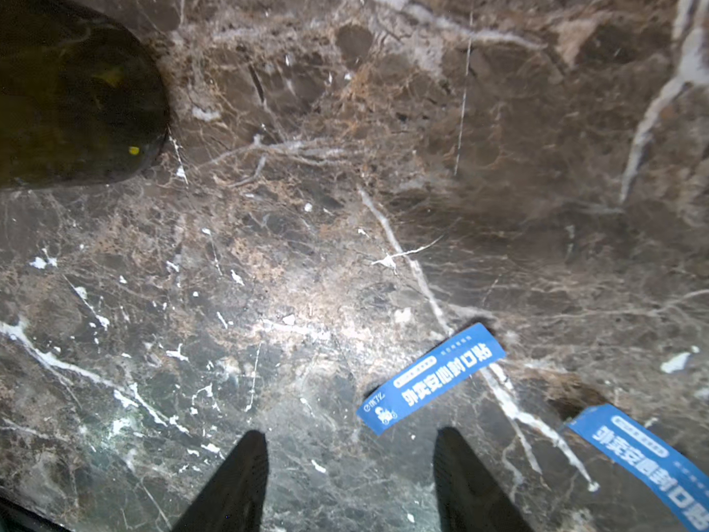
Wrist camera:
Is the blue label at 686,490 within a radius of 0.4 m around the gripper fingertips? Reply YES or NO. YES.
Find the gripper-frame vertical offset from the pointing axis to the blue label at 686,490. Down by 0.062 m.
